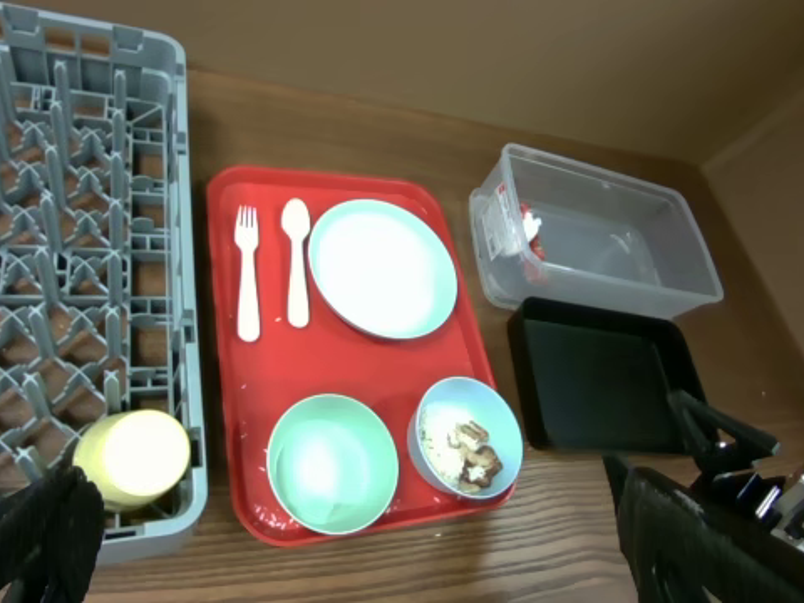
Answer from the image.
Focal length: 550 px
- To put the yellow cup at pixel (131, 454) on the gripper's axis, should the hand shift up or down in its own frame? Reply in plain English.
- To aim directly at the yellow cup at pixel (131, 454), the end effector must shift, in its own frame, down.
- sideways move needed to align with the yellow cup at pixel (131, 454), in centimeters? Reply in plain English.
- With respect to the gripper tips, the lateral displacement of the yellow cup at pixel (131, 454) is 15.2 centimeters to the left.
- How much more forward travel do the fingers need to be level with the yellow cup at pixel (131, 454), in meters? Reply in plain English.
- To be level with the yellow cup at pixel (131, 454), the gripper must still advance 0.206 meters.
